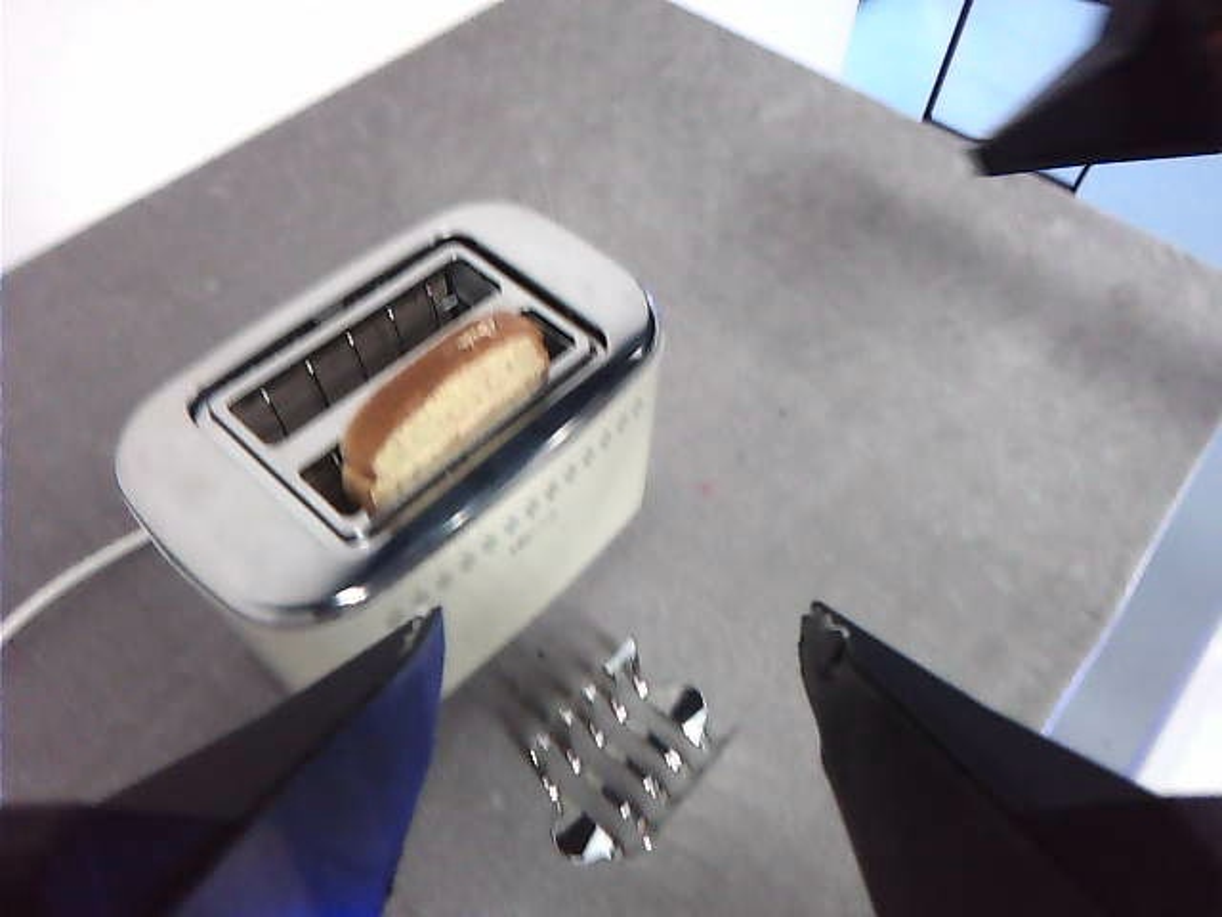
Along its longest axis, the bread measures 10.5cm.
When the bread and the toaster are compared by distance to the camera, the closer is the bread.
In camera coordinates, the rack has a depth of 49.2cm.
